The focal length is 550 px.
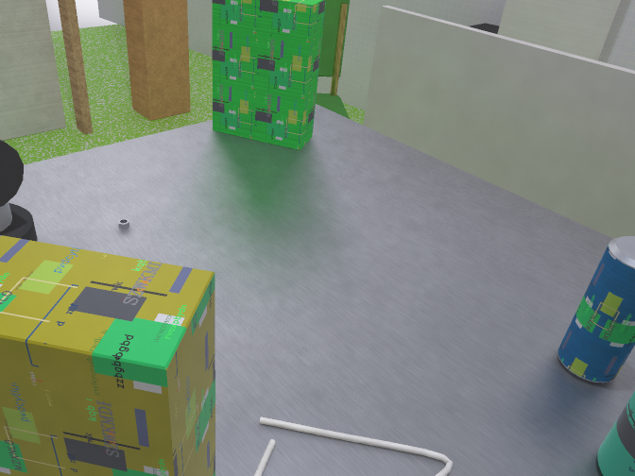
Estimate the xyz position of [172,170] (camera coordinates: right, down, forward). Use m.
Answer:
(-0.213, -0.099, 0.796)

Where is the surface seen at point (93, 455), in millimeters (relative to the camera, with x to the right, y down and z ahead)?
(-99, 96, 237)

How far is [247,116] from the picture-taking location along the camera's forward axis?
2.930 ft

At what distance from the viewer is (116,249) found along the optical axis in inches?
24.53

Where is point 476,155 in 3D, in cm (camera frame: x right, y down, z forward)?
(31.2, -16.3, 110.8)

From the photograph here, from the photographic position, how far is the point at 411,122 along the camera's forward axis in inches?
47.04

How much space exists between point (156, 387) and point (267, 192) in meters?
0.577

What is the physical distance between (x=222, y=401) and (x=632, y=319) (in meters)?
0.353

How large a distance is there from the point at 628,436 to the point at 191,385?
0.338 meters

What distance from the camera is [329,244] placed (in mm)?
677

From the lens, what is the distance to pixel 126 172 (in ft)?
2.552

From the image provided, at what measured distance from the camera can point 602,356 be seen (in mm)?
508

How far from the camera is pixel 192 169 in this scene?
80.4 cm

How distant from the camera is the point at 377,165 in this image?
874 millimetres

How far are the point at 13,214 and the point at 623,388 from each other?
25.50 inches

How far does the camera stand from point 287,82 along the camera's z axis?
0.841 metres
